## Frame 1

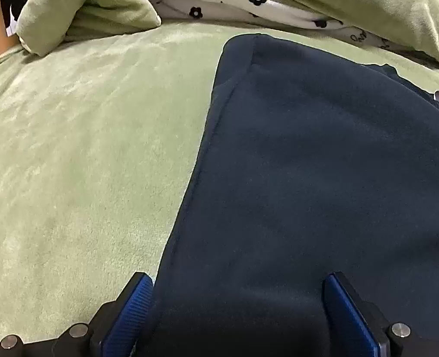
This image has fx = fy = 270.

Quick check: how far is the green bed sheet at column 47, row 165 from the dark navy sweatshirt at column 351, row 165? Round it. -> 19 cm
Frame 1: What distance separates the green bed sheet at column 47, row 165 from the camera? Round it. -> 16 cm
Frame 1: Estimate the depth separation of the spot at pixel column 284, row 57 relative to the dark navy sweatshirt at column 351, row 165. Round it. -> 4 cm
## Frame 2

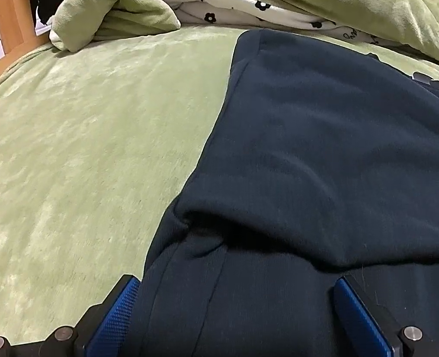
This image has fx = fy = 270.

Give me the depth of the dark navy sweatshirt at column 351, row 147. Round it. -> 16 cm
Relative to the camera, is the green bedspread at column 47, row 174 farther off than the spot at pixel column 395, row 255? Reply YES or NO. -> YES
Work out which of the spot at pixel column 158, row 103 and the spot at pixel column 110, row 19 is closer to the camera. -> The spot at pixel column 158, row 103
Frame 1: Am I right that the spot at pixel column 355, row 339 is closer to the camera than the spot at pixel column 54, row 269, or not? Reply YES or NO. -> YES
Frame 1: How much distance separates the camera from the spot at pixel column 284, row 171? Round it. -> 13 cm
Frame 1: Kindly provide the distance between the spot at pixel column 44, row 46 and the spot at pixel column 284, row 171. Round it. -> 46 cm
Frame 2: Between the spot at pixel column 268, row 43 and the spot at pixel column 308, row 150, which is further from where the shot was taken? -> The spot at pixel column 268, row 43
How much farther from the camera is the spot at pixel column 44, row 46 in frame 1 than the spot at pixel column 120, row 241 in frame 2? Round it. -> 22 cm
